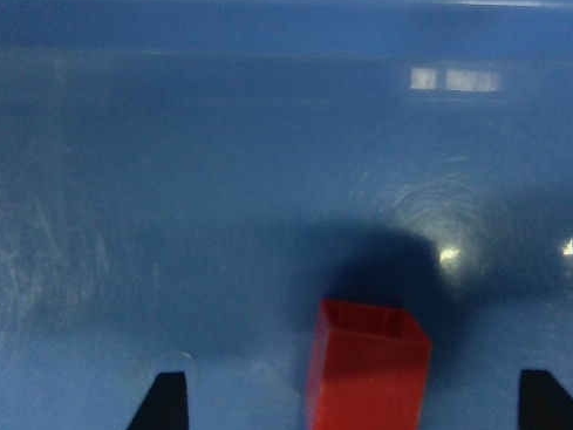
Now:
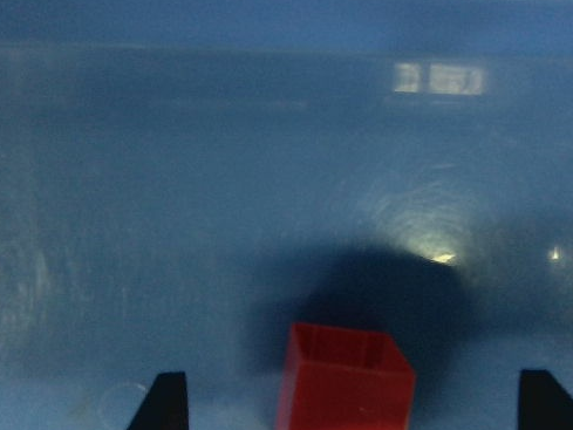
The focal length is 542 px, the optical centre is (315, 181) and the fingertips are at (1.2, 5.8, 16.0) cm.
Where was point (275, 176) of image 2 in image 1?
[303, 166]
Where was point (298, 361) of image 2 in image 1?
[327, 329]
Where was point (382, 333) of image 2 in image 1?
[402, 308]
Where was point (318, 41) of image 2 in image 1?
[340, 45]
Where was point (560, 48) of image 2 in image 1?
[565, 51]
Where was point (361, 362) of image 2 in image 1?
[383, 331]
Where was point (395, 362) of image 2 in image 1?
[414, 333]
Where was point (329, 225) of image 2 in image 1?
[354, 211]
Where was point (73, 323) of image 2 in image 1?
[127, 297]
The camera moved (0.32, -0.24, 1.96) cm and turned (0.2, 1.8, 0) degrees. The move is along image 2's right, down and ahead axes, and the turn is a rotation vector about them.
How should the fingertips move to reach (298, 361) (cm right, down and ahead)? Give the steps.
Same point in image 1: (327, 329)
Lens distortion: small
With the camera's turn undone = (327, 329) rotated by (-0.2, -1.8, 0) degrees = (310, 331)
Disparity in y = 331 - 361 = -30 px
Pixels from centre = 331 - 181 = 150 px
Depth = (focal length * move down - pixels from centre * move ahead) / disparity = (542 * (-0.24) - 150 * 1.96) / (-30) = (-130.08 - 294) / (-30) = -424.08 / (-30) = 14.1 cm
Right of the camera = (x - centre x) * depth / focal length = (298 - 315) * 14.1 / 542 = -0.4 cm
Down from the camera = (y - centre y) * depth / focal length = (361 - 181) * 14.1 / 542 = 4.7 cm
Offset = (right, down, depth) - fingertips = (-0.4, 4.7, 14.1) - (1.2, 5.8, 16.0) = (-1.6, -1.1, -1.9) cm
If I closed now, would that point be between the fingertips? maybe
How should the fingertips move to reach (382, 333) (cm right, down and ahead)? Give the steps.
Same point in image 1: (402, 308)
Lens distortion: small
With the camera's turn undone = (402, 308) rotated by (-0.2, -1.8, 0) degrees = (385, 309)
Disparity in y = 309 - 333 = -24 px
Pixels from centre = 309 - 181 = 128 px
Depth = (focal length * move down - pixels from centre * move ahead) / disparity = (542 * (-0.24) - 128 * 1.96) / (-24) = (-130.08 - 250.88) / (-24) = -380.96 / (-24) = 15.9 cm
Right of the camera = (x - centre x) * depth / focal length = (382 - 315) * 15.9 / 542 = 2.0 cm
Down from the camera = (y - centre y) * depth / focal length = (333 - 181) * 15.9 / 542 = 4.5 cm
Offset = (right, down, depth) - fingertips = (2.0, 4.5, 15.9) - (1.2, 5.8, 16.0) = (0.8, -1.3, -0.1) cm
If I closed now, would that point be between the fingertips? maybe
